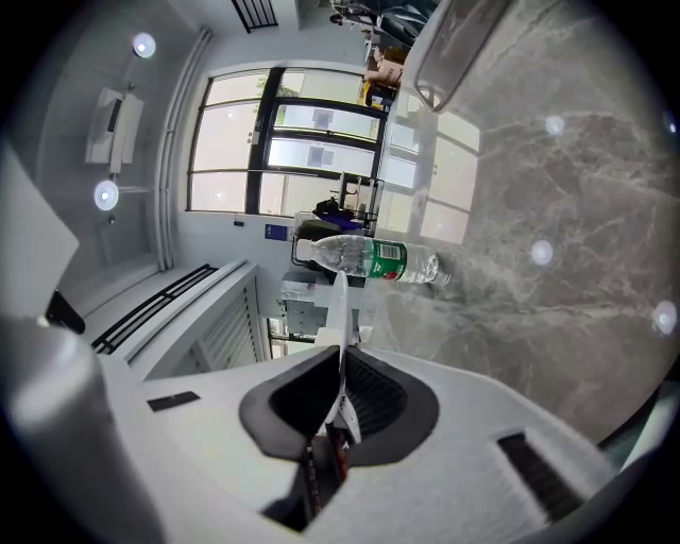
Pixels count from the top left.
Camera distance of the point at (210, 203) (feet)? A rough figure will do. 10 feet
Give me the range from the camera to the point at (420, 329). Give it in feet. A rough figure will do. 1 foot
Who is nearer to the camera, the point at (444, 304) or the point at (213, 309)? The point at (444, 304)
